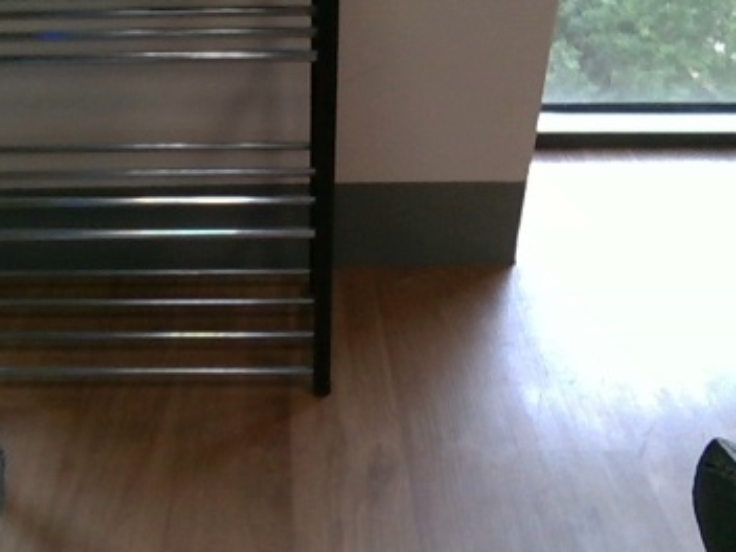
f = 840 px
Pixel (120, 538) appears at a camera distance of 712 mm.
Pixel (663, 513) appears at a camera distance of 782 mm.
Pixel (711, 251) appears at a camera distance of 1194 mm.
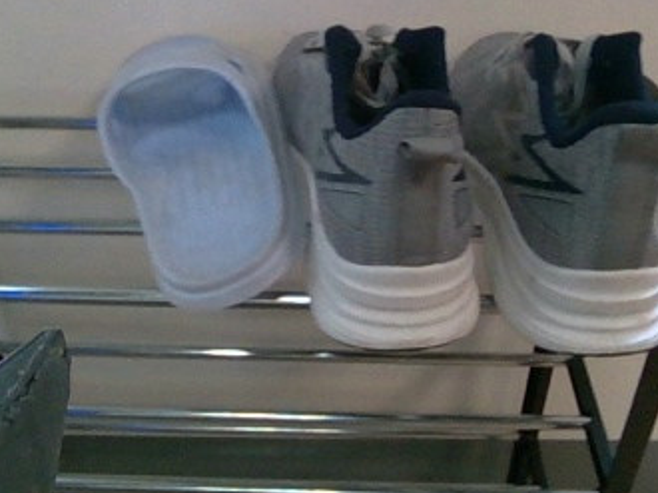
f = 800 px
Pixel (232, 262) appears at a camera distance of 378 mm.
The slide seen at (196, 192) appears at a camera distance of 430 mm.
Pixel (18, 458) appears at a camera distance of 87 mm.
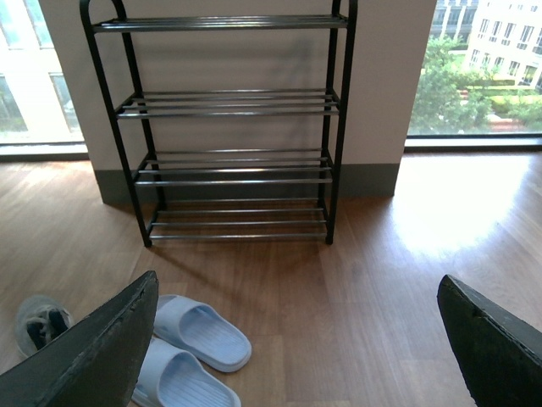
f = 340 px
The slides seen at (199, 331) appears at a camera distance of 646 mm.
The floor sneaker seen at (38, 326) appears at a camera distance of 625 mm.
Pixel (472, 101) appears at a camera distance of 1352 mm.
